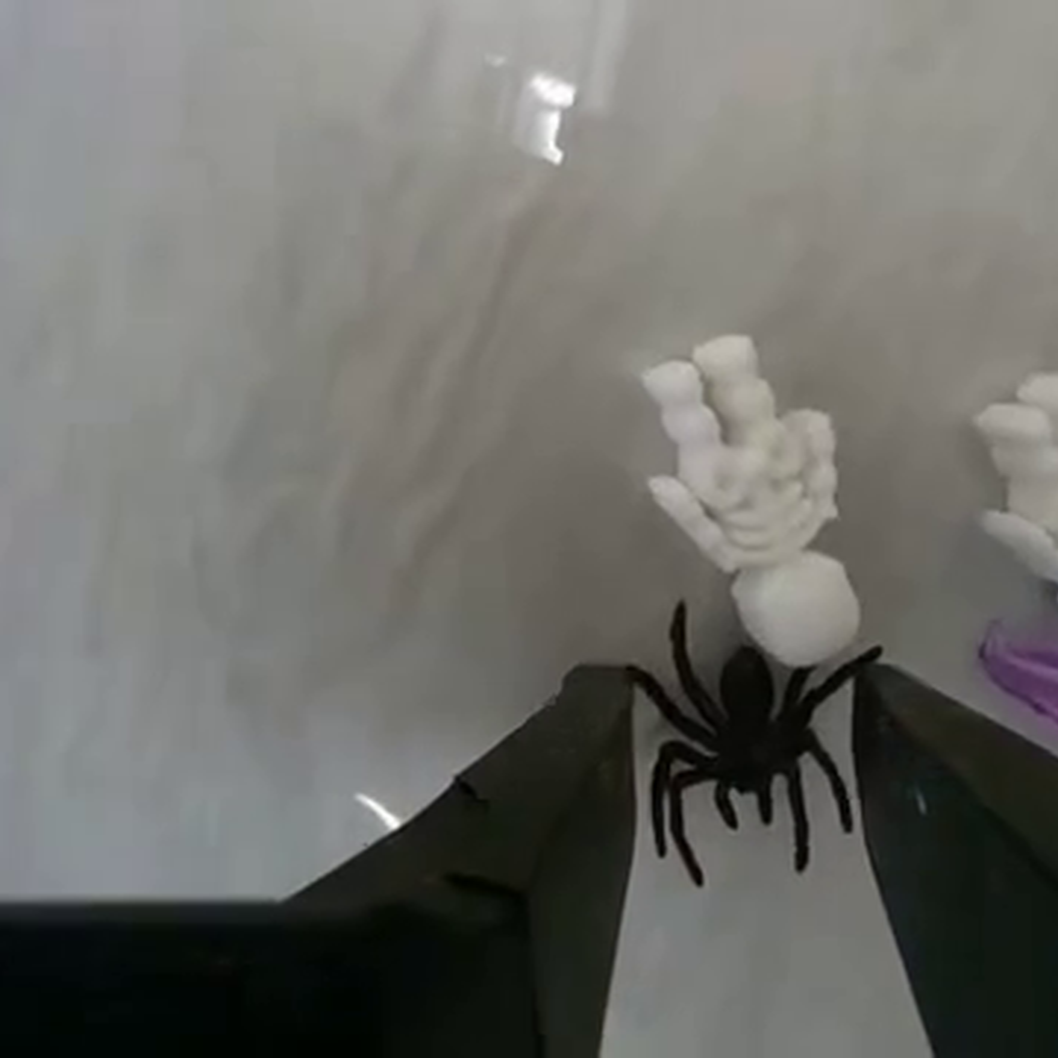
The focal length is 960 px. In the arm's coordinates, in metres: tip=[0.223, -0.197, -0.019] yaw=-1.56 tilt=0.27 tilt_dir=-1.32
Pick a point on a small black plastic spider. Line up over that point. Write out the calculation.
Small black plastic spider: pixel (745, 730)
Going straight down, the gripper lands at: (745, 705)
Error right in the picture ≈ -0.006 m
Error up in the picture ≈ 0.005 m (as if seen from straight overhead; perspective puts the point's pixel below the landing spot)
Picture right, in the arm's axes = (cos(yaw), sin(yaw)) = (cos(-1.56), sin(-1.56)) = (0.011, -1.000)
Picture up, in the arm's axes = (-sin(yaw), cos(yaw)) = (1.000, 0.011)
Move = error right * picture right + error up * picture up = -0.006 * (0.011, -1.000) + 0.005 * (1.000, 0.011) = (0.005, 0.006) m
Target = tip + move = (0.223, -0.197) + (0.005, 0.006) = (0.228, -0.191) m
Length of the move = sqrt(0.005^2 + 0.006^2) = 0.008 m
Already lined up (within 0.02 m)? 0.008 < 0.02, so yes
